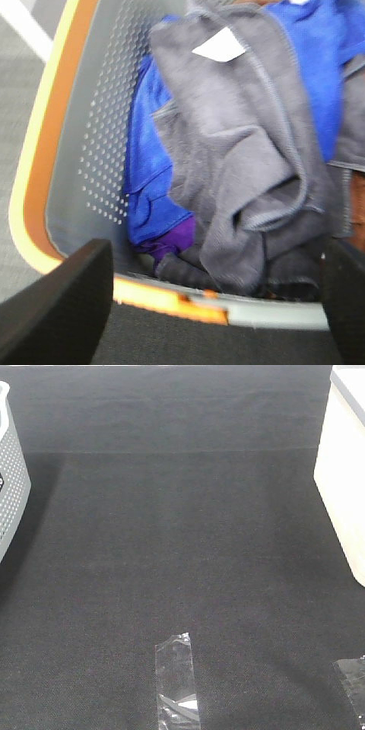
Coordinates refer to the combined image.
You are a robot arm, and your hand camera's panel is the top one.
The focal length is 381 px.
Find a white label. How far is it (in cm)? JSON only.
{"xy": [218, 46], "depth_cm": 30.8}
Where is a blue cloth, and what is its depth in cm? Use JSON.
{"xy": [320, 67], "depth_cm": 38.7}
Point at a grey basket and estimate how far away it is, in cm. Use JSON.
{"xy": [100, 146], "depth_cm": 33.4}
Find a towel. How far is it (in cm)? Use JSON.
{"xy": [236, 154], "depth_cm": 28.4}
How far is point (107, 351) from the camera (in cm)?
37.6
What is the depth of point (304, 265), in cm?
31.3
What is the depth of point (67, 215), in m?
0.278
